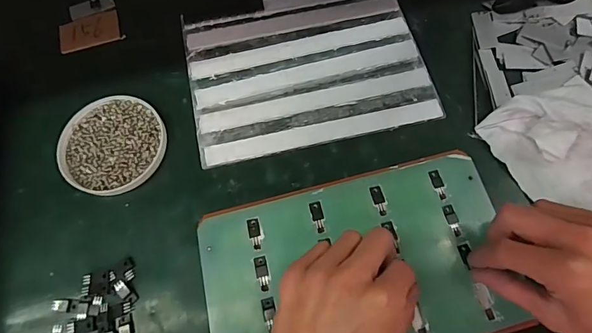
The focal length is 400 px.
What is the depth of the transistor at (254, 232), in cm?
34.2
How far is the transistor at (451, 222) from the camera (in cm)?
34.4
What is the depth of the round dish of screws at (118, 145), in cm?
39.5
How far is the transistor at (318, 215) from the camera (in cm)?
34.6
